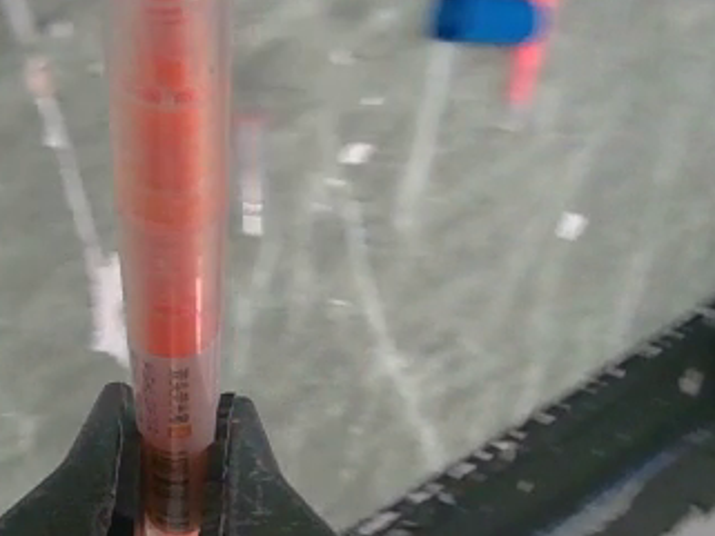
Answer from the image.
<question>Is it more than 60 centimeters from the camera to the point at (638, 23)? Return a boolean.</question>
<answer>false</answer>
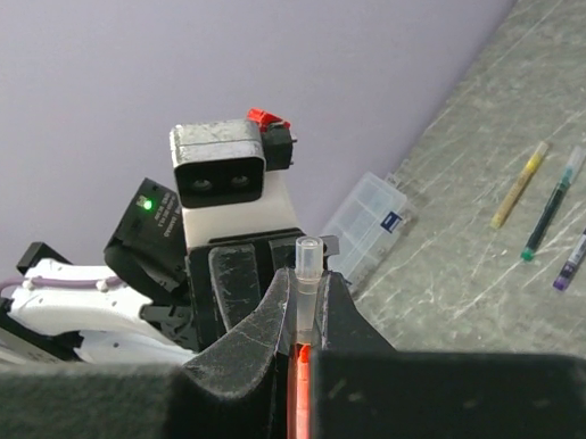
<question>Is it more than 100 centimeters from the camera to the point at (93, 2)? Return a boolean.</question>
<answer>false</answer>
